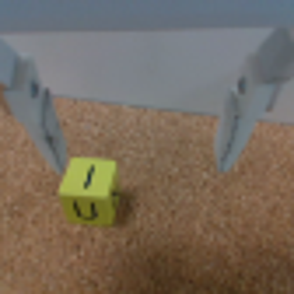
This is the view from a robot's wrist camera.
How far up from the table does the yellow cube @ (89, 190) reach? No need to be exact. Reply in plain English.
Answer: Its top is 4 cm up.
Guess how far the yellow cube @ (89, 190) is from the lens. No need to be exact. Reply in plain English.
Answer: Somewhere near 25 cm.
